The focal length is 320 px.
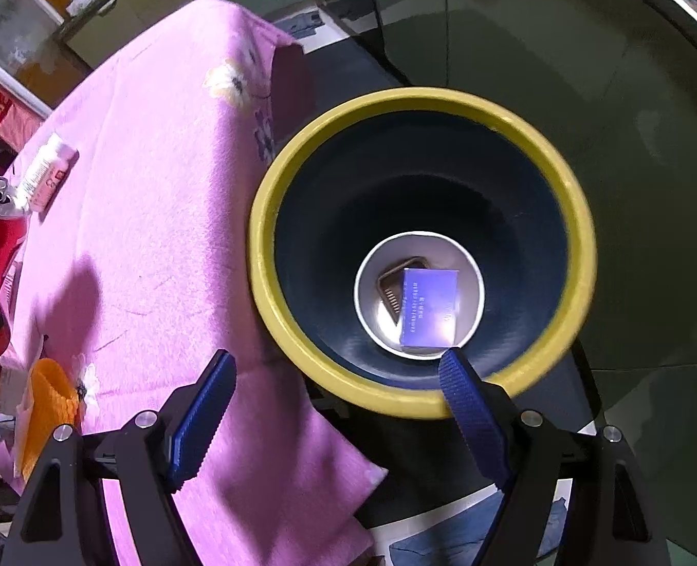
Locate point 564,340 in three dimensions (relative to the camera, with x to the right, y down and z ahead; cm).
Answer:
(12.1, 3.3, 14.6)

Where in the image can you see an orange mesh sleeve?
(47, 398)

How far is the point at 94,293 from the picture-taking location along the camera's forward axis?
0.170m

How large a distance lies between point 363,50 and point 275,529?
1.506 meters

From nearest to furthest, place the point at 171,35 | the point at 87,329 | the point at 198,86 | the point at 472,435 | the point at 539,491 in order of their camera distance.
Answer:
the point at 539,491, the point at 472,435, the point at 87,329, the point at 198,86, the point at 171,35

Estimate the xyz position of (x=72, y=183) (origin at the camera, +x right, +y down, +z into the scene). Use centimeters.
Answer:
(-27.6, -9.9, 21.6)

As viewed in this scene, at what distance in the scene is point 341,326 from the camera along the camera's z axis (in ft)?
0.937

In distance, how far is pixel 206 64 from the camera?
0.678 ft

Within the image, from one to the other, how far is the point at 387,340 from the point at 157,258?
0.730 ft

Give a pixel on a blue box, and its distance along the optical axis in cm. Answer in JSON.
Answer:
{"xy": [429, 308], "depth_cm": 29.8}

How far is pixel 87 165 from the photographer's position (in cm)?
21.5

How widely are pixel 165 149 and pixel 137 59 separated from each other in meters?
0.206

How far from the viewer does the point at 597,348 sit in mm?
547

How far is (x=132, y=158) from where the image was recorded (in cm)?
19.5

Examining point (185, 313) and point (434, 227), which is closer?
point (185, 313)

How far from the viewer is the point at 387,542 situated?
66.8 centimetres

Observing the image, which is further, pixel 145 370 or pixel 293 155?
pixel 293 155

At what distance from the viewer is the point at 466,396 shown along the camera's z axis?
0.090 meters

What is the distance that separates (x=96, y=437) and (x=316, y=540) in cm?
15.8
